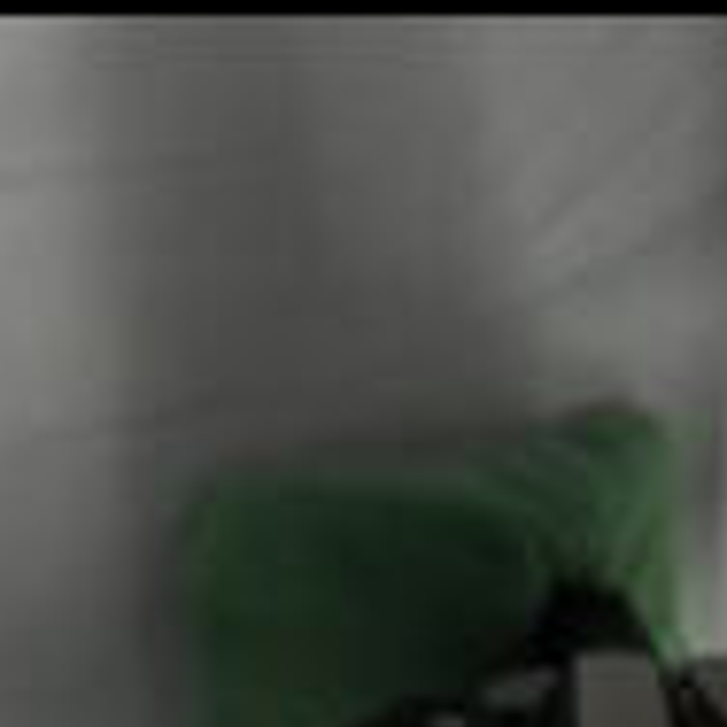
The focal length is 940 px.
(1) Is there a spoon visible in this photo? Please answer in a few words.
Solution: No, there is not.
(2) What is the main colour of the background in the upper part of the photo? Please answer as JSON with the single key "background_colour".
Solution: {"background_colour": "grey"}
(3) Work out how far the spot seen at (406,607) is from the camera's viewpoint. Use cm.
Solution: I'd say 14.9cm.
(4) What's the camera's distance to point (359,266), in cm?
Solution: Approximately 17.9cm.
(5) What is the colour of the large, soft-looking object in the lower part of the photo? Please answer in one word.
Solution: Green
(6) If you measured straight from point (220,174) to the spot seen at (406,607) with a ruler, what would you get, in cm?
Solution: I get 8.4cm.
